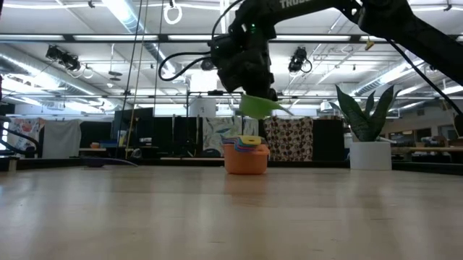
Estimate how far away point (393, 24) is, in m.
0.425
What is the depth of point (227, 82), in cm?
51.4
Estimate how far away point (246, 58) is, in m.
0.417
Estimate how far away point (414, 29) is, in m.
0.419
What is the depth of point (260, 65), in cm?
48.5
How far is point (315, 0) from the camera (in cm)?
48.6
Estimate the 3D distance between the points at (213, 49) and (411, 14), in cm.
38.4
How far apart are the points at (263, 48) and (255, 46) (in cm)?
1.8
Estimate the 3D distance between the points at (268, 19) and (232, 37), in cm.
8.8
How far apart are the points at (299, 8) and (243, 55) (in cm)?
19.6
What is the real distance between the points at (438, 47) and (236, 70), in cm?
34.8
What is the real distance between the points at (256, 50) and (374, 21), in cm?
23.9
